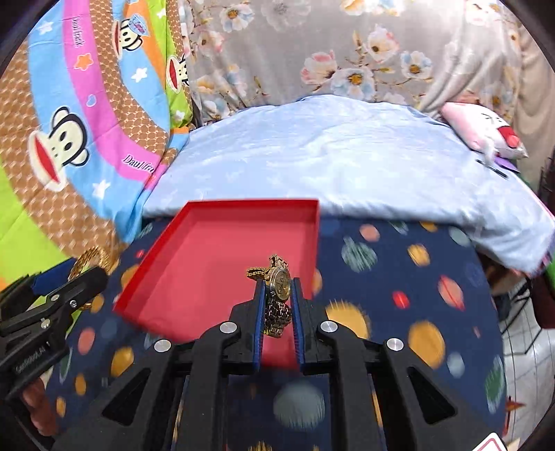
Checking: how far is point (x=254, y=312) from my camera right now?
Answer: 3.6 inches
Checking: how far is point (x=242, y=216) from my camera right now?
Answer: 14.6 inches
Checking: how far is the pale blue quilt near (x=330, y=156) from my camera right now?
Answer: 18.8 inches
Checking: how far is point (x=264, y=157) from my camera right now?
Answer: 20.0 inches
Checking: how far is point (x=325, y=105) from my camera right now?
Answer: 32.8 inches
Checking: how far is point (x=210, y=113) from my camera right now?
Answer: 39.0 inches
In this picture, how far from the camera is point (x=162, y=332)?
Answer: 9.1 inches
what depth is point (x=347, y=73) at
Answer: 29.4 inches
